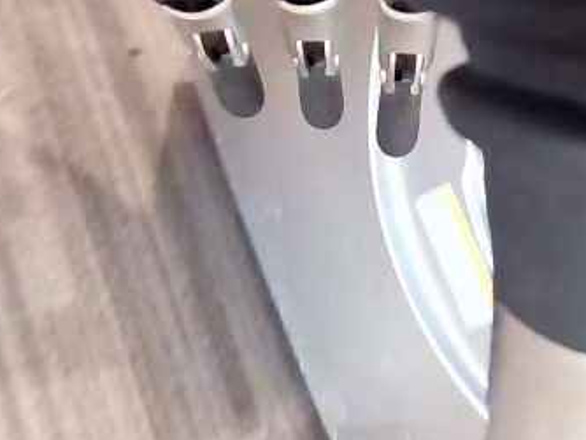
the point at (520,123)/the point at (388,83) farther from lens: The point at (388,83)
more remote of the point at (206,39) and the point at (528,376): The point at (206,39)
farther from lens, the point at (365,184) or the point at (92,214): The point at (92,214)
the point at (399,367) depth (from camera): 30.6 cm
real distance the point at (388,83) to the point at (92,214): 33.4 cm
